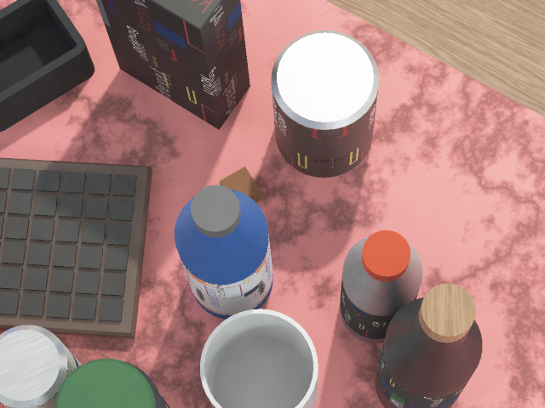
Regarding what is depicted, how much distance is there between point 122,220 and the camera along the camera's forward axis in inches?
38.46

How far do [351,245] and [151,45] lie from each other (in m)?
0.208

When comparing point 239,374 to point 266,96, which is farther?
point 266,96

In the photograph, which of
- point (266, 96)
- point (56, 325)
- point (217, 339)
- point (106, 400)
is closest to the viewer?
point (106, 400)

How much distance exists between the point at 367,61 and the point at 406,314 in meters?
0.196

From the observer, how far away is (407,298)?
0.857 m

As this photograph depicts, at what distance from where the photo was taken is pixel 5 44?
1031 millimetres

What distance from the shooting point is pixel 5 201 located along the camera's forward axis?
0.982 metres

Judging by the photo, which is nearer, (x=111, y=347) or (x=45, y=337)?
(x=45, y=337)

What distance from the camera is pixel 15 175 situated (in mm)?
988

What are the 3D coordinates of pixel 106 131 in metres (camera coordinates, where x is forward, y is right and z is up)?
(1.014, -0.127, 0.056)

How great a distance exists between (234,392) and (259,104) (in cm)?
22.3

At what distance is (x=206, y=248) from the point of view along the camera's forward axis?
0.832 meters

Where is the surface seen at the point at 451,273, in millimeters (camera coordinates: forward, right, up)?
(973, 132, -51)

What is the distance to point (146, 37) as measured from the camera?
0.920m

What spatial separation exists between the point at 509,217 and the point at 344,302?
0.527 feet

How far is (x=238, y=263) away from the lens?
844mm

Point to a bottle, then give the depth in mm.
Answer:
(225, 251), 832 mm
